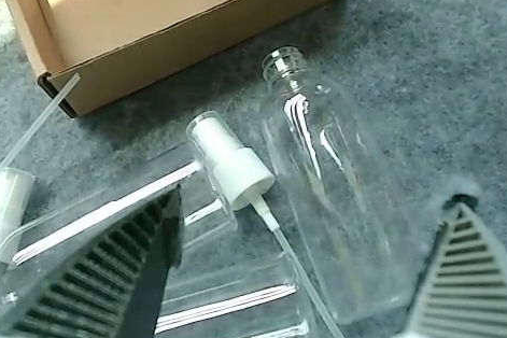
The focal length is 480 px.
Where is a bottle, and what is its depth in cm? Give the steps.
Location: (327, 167)
Edges: (282, 49), (383, 309)
Apparent size = sqrt((383 - 282)^2 + (309 - 49)^2) = 279 px
True size ≈ 12.2 cm
Depth = focal length * true size / apparent size = 480 * 12.2 / 279 = 21.0 cm
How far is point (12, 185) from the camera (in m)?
0.214
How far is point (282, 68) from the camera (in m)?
0.233
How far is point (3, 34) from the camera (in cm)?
26.6
